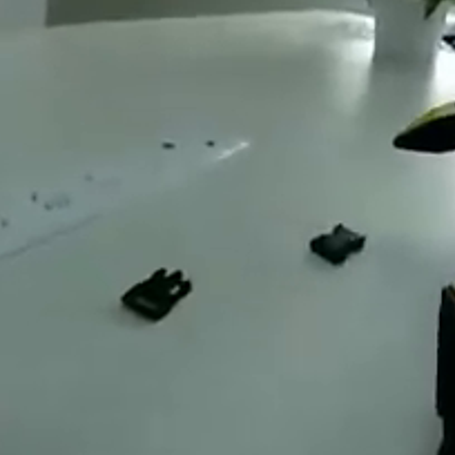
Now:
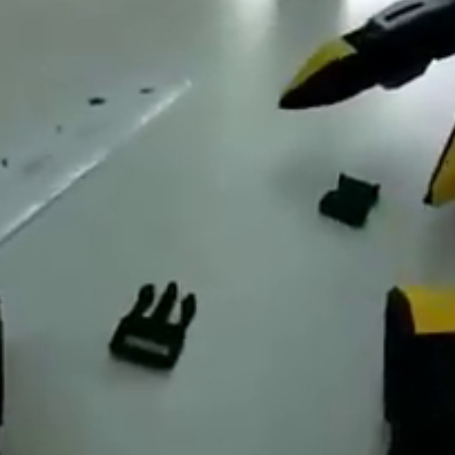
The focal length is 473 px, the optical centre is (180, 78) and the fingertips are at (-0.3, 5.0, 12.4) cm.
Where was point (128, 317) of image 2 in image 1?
[142, 284]
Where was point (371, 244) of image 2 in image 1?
[351, 278]
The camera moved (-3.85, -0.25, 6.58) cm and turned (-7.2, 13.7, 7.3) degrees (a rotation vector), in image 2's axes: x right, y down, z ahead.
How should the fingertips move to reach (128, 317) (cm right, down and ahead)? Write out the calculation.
Same point in image 1: (142, 284)
Lens distortion: large, but it has little effect on this depth
Without the rotation = (142, 284) rotated by (7.2, -13.7, -7.3) degrees = (52, 234)
Shift in y = 234 − 317 = -83 px
Pixels from centre = 234 − 78 = 156 px
Depth = (focal length × move down − pixels from centre × move ahead) / shift = (473 × (-0.25) − 156 × 6.58) / (-83) = (-118.25 − 1026.48) / (-83) = -1144.73 / (-83) = 13.8 cm
Right of the camera ≈ -1.7 cm
Down from the camera ≈ 7.7 cm
Offset = (right, down, depth) − fingertips = (-1.7, 7.7, 13.8) − (-0.3, 5.0, 12.4) = (-1.4, 2.7, 1.4) cm
Would closing now pinch that exact spot? no
